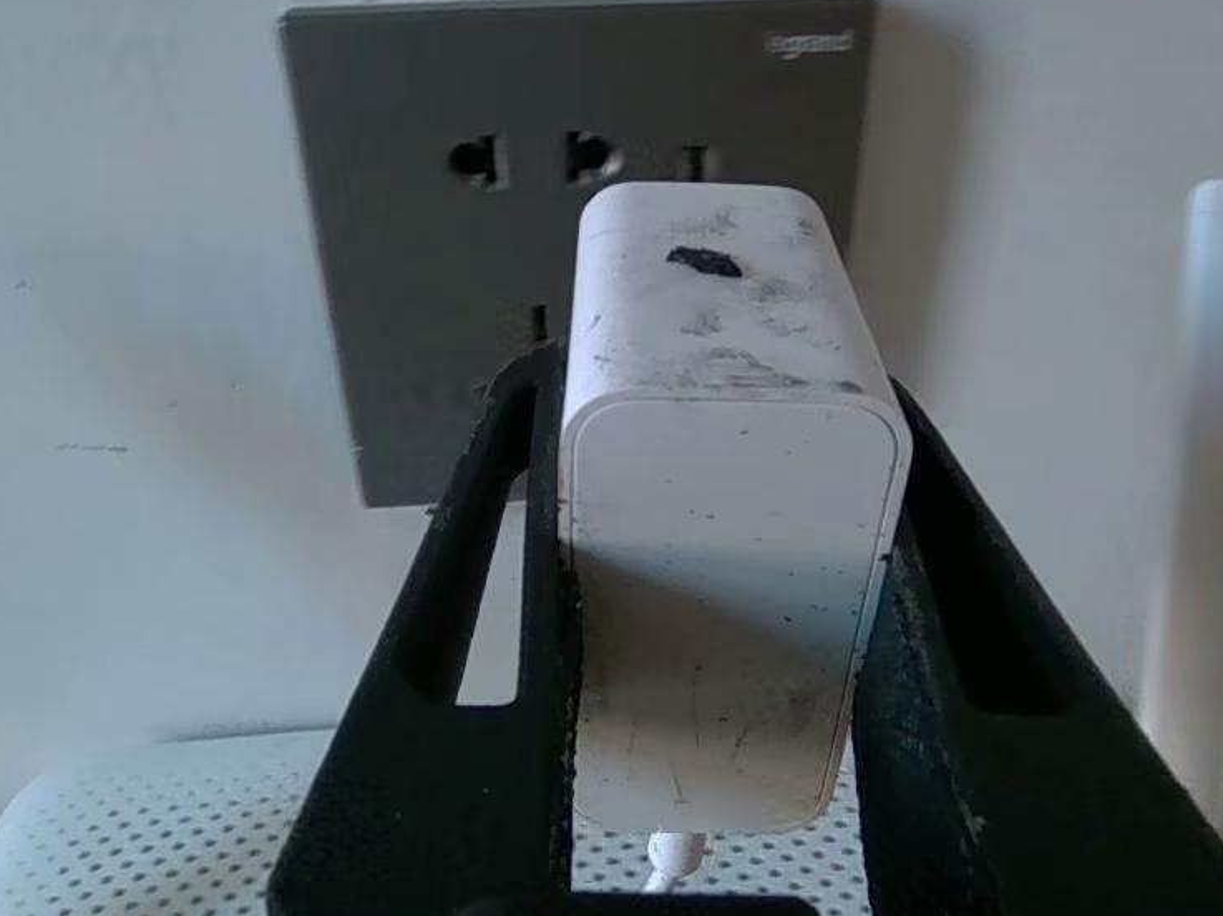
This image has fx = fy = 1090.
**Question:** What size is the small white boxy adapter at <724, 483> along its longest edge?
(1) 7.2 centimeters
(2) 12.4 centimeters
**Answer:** 1

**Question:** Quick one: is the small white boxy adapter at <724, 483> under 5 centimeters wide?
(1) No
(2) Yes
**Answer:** 2

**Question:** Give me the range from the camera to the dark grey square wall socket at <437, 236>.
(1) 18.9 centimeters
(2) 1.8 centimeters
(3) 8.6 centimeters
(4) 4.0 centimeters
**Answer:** 1

